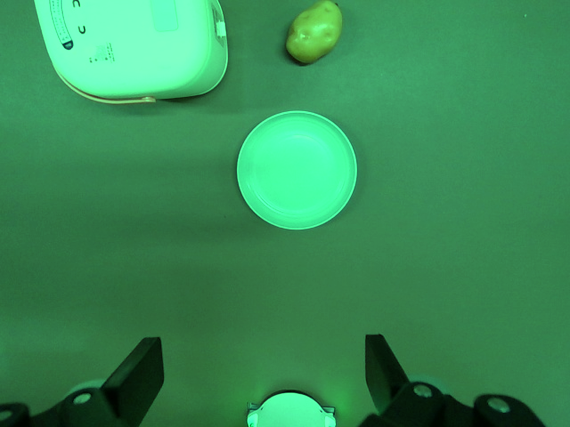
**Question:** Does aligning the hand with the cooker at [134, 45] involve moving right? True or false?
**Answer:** false

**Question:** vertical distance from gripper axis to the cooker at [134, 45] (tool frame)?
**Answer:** Go 20.9 centimetres up.

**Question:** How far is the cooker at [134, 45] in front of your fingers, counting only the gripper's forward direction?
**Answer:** The cooker at [134, 45] is 24.5 centimetres ahead.

